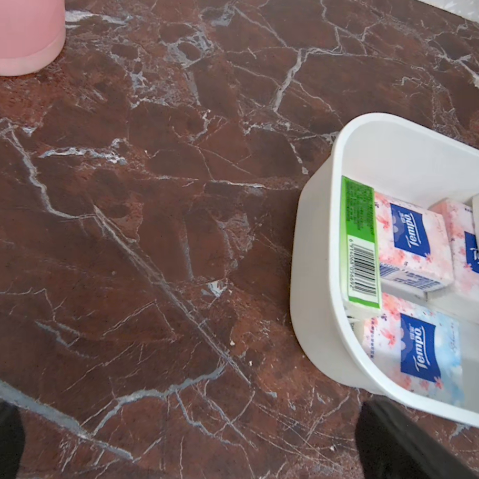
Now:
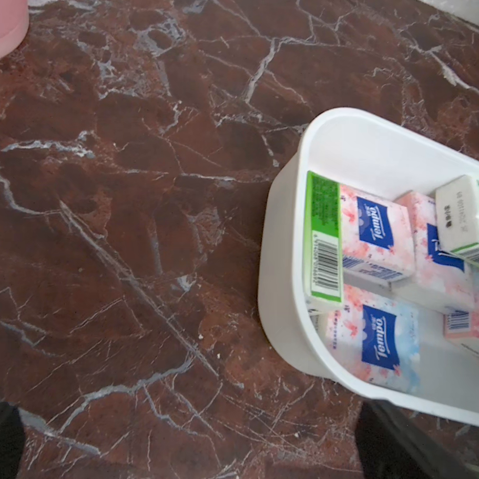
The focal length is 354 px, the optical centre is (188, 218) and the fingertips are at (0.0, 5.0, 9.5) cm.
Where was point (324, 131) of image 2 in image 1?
[357, 135]
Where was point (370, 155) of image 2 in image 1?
[405, 161]
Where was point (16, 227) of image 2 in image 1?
[51, 231]
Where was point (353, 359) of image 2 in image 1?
[392, 369]
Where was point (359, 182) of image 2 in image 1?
[392, 189]
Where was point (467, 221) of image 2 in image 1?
out of view
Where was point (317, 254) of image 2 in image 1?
[353, 259]
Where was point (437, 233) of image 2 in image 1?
[475, 242]
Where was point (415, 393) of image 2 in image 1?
[459, 405]
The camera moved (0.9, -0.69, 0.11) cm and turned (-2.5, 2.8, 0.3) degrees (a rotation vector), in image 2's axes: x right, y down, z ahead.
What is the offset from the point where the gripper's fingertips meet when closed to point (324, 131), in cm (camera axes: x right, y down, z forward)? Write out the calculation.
Match in image 1: (357, 135)
Lens distortion: small
With the camera's turn undone = (357, 135) rotated by (2.5, -2.8, -0.3) degrees = (337, 120)
Parallax in x = 337 − 324 = 13 px
Pixels from centre = 337 − 188 = 149 px
Depth = (focal length × move right − pixels from centre × move ahead) / parallax = (354 × 0.9 − 149 × 0.11) / 13 = (318.6 − 16.39) / 13 = 302.21 / 13 = 23.2 cm
Right of the camera ≈ 8.9 cm
Down from the camera ≈ -5.4 cm
Offset = (right, down, depth) − fingertips = (8.9, -5.4, 23.2) − (0.0, 5.0, 9.5) = (8.9, -10.4, 13.7) cm
Would the fingertips close on that exact spot? no
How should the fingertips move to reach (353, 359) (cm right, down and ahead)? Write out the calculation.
Match in image 1: (392, 369)
Lens distortion: small
With the camera's turn undone = (392, 369) rotated by (2.5, -2.8, -0.3) degrees = (367, 346)
Parallax in x = 367 − 353 = 14 px
Pixels from centre = 367 − 188 = 179 px
Depth = (focal length × move right − pixels from centre × move ahead) / parallax = (354 × 0.9 − 179 × 0.11) / 14 = (318.6 − 19.69) / 14 = 298.91 / 14 = 21.4 cm
Right of the camera ≈ 10.0 cm
Down from the camera ≈ 8.0 cm
Offset = (right, down, depth) − fingertips = (10.0, 8.0, 21.4) − (0.0, 5.0, 9.5) = (10.0, 3.0, 11.9) cm
Would the fingertips close on that exact spot? no
